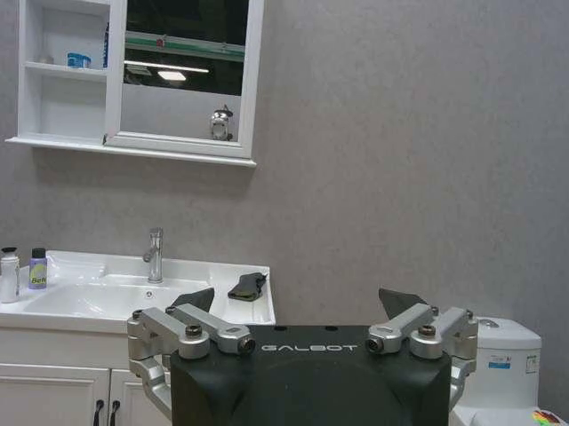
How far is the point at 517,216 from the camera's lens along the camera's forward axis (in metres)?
1.274

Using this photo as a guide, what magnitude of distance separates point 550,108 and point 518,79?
0.158 meters

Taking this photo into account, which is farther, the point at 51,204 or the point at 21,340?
the point at 51,204

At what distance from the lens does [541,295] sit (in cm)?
128.4

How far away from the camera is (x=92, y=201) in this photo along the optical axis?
117.6 centimetres

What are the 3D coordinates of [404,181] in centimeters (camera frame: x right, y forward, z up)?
(43.7, 123.8, 12.2)

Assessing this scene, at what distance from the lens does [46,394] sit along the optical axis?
80.1 centimetres

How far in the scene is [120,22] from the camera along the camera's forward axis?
1030 mm

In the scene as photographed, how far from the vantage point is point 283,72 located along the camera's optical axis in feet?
3.768

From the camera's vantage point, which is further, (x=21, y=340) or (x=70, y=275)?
(x=70, y=275)

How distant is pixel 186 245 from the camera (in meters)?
1.208

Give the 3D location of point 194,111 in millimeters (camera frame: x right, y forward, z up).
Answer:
(-274, 1102, 331)

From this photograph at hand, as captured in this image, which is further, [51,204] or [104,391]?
[51,204]

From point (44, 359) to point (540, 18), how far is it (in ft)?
5.845

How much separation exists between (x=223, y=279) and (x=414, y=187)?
746 millimetres

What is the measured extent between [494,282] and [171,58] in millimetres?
1378

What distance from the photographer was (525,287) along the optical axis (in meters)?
1.294

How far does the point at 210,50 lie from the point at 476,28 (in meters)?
0.899

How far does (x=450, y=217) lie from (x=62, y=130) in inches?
54.16

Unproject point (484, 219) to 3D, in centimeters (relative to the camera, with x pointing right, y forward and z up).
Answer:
(75.0, 128.1, -1.5)

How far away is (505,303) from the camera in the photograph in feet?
4.303
